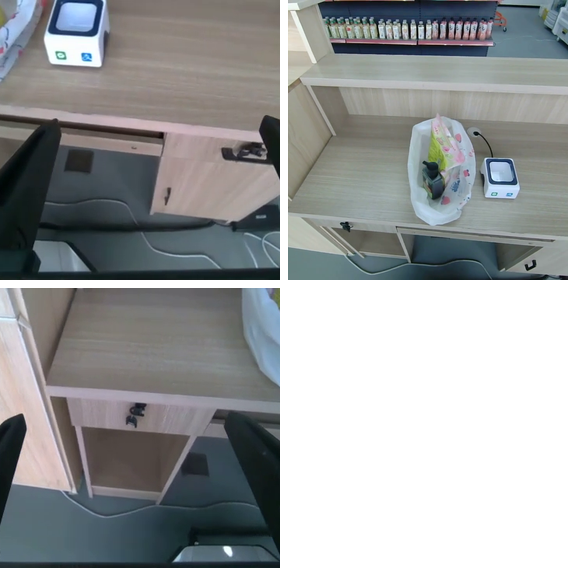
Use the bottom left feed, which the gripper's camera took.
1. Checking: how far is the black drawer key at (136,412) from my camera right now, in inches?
19.8 in
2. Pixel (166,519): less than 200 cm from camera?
Yep
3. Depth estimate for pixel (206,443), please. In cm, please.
129.2 cm
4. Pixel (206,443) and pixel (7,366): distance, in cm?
102.3 cm
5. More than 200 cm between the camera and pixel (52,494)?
Nope
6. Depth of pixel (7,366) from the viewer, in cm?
45.5 cm
